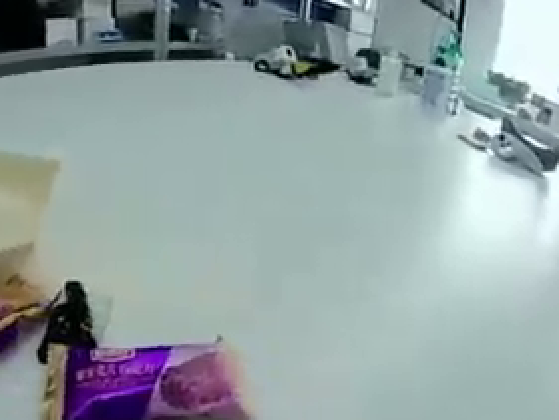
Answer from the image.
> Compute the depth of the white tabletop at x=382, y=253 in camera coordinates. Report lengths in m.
0.310
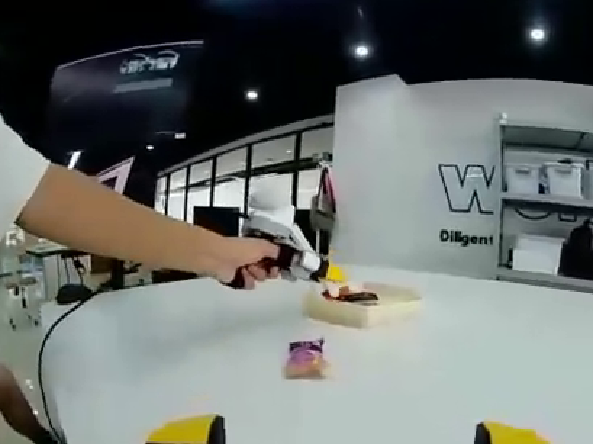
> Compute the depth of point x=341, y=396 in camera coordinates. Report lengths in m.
0.219
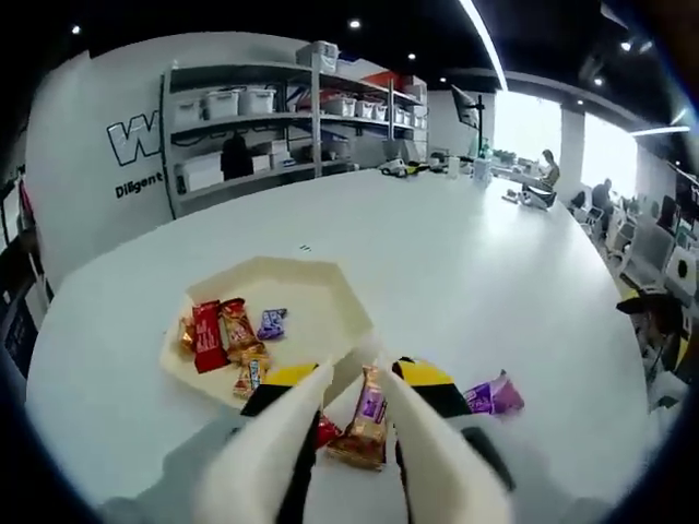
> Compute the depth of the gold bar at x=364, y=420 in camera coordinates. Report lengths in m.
0.120
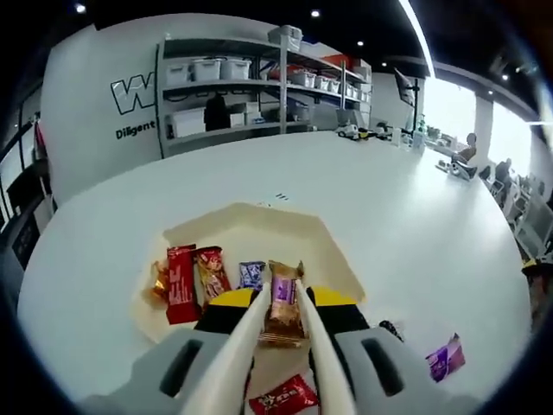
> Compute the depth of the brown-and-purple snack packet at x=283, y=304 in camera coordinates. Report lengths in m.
0.126
